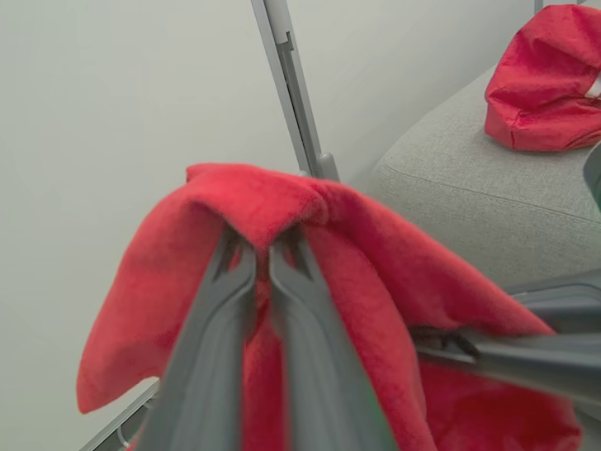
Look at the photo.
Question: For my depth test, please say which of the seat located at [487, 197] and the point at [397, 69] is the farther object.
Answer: The point at [397, 69].

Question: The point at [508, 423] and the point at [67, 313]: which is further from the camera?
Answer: The point at [67, 313].

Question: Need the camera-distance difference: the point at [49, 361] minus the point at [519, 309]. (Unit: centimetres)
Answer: ~44.4 cm.

